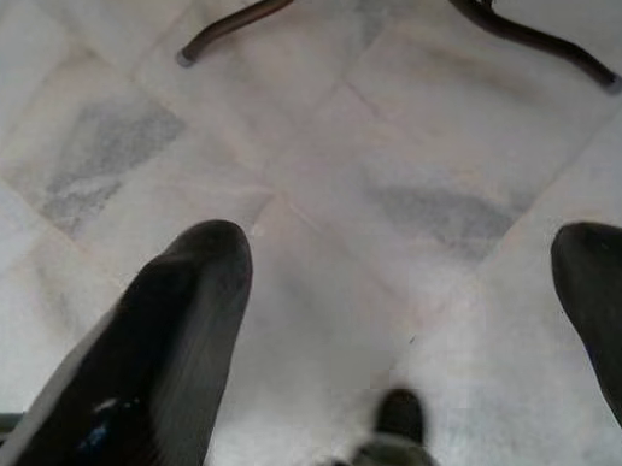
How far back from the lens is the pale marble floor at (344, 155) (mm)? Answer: 697
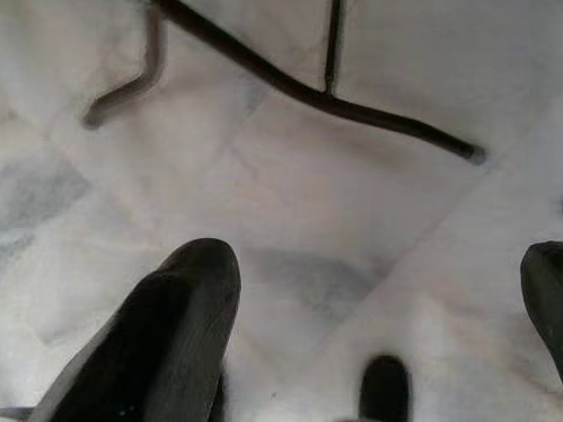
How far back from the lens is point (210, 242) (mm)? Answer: 108
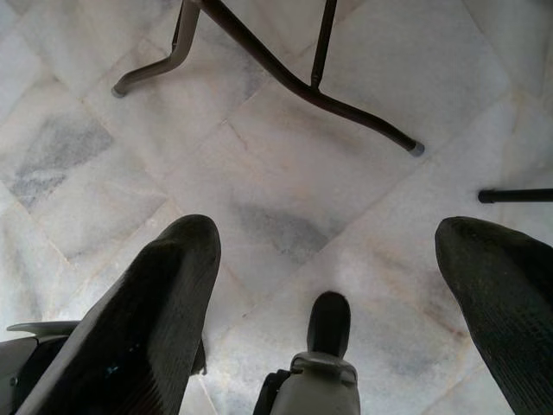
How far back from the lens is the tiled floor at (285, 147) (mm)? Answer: 692
